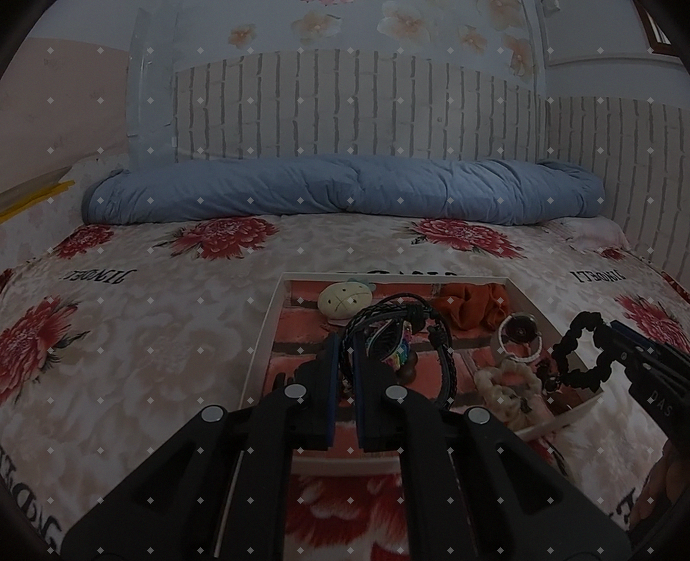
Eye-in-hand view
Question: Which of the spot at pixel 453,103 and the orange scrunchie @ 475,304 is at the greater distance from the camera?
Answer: the spot at pixel 453,103

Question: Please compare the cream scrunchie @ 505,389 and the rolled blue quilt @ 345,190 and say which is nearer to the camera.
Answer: the cream scrunchie

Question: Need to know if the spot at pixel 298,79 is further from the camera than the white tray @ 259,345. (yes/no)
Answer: yes

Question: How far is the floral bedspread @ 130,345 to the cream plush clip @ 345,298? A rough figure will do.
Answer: approx. 26 centimetres

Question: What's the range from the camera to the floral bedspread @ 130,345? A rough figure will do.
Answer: approx. 23 centimetres

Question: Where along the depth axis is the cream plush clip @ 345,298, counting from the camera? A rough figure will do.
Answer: approx. 28 centimetres

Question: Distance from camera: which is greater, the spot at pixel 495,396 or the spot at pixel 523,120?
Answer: the spot at pixel 523,120

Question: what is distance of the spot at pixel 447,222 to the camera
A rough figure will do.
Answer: approx. 70 centimetres

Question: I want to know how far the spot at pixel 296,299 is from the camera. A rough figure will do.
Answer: approx. 34 centimetres

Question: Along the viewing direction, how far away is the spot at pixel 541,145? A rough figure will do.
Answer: approx. 100 centimetres

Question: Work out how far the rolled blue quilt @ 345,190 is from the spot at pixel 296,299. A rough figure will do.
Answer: approx. 43 centimetres

